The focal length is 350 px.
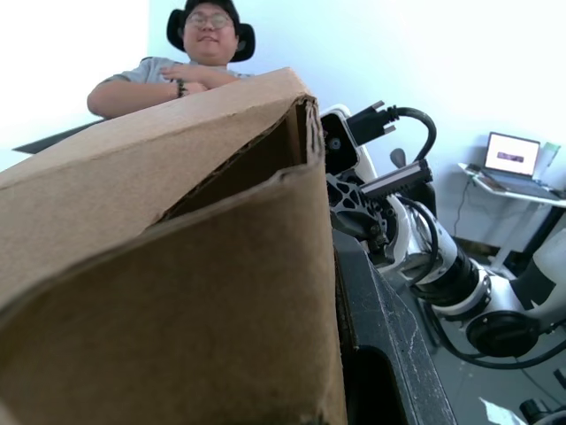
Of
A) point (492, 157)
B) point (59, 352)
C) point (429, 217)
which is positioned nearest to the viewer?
point (59, 352)

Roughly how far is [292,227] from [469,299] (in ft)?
1.19

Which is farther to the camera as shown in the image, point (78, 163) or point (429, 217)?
point (429, 217)

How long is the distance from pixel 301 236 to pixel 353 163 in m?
0.16

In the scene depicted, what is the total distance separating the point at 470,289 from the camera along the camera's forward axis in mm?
344

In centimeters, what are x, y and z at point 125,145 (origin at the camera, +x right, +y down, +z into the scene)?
(-3.1, -1.3, 6.8)

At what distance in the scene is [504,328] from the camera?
1.157ft

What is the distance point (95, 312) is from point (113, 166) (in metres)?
0.03

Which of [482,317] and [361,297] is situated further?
[482,317]

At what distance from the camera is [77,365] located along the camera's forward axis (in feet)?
0.16

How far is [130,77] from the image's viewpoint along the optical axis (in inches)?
39.33

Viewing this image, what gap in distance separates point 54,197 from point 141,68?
1101 mm

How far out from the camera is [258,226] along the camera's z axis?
0.05 m

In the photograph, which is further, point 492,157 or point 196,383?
point 492,157

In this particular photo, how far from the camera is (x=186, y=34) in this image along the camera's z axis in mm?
1015

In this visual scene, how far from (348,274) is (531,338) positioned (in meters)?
0.39

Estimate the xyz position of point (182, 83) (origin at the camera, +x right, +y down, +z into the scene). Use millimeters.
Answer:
(-287, -364, 985)

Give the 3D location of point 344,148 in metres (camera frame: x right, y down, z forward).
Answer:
(0.038, -0.040, 0.217)

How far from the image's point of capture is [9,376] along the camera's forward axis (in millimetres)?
48

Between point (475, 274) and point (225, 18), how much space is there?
0.99 meters

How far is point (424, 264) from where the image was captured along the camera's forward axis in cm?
30.9

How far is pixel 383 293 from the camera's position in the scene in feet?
0.22

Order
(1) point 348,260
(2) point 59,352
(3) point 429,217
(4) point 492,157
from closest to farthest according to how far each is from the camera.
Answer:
(2) point 59,352 → (1) point 348,260 → (3) point 429,217 → (4) point 492,157
